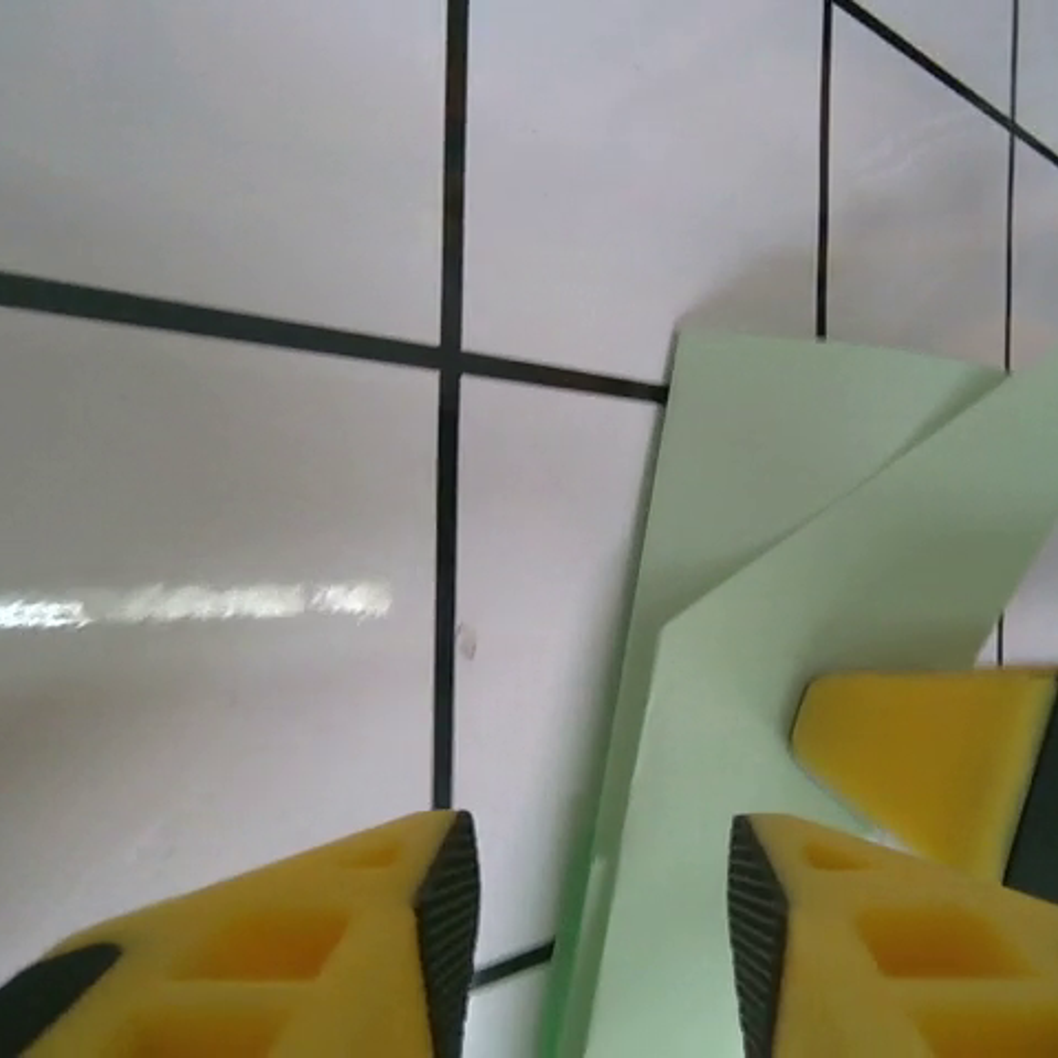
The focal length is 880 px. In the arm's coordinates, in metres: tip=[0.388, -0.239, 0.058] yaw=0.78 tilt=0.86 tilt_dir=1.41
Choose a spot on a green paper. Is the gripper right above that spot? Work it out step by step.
Green paper: at (856, 501)
Going straight down, the gripper lands at: (379, 765)
Error right in the image ≈ 0.107 m
Error up in the image ≈ 0.042 m
Image right, in the arm's axes = (cos(yaw), sin(yaw)) = (cos(0.78), sin(0.78)) = (0.711, 0.703)
Image up, in the arm's axes = (-sin(yaw), cos(yaw)) = (-0.703, 0.711)
Move = error right × image right + error up × image up = 0.107 × (0.711, 0.703) + 0.042 × (-0.703, 0.711) = (0.047, 0.105) m
Target = tip + move = (0.388, -0.239) + (0.047, 0.105) = (0.435, -0.134) m
Length of the move = √(0.047² + 0.105²) = 0.115 m
Lined up (within 0.02 m)? 0.115 ≥ 0.02, so no
